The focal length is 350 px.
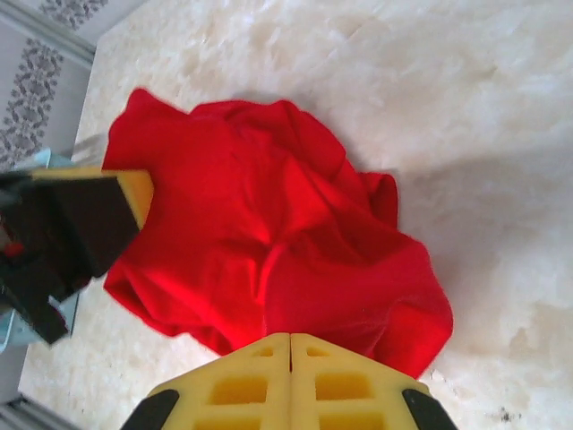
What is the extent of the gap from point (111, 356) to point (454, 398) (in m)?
0.412

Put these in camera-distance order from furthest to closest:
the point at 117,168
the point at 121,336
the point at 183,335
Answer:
the point at 121,336 → the point at 183,335 → the point at 117,168

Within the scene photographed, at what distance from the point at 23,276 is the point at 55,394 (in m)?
0.498

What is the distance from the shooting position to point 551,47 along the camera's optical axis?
0.769 ft

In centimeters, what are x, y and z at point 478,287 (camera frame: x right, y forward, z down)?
(12.5, 22.8, 4.5)

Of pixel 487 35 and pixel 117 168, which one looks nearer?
pixel 117 168

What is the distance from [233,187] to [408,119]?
6.11 inches

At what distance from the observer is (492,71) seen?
254 mm

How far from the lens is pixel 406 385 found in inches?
2.55

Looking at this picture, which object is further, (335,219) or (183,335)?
(183,335)

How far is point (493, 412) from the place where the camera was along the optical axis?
208 millimetres

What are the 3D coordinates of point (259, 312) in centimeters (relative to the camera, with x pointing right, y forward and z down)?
(-1.9, 23.8, 6.3)

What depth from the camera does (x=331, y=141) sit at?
0.956 ft

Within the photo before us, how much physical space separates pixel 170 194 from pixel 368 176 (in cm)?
15.1

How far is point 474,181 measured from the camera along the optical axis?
0.244 m

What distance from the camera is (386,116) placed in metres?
0.297

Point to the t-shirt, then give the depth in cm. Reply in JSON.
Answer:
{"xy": [269, 225], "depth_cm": 24.5}

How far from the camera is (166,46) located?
0.559 metres
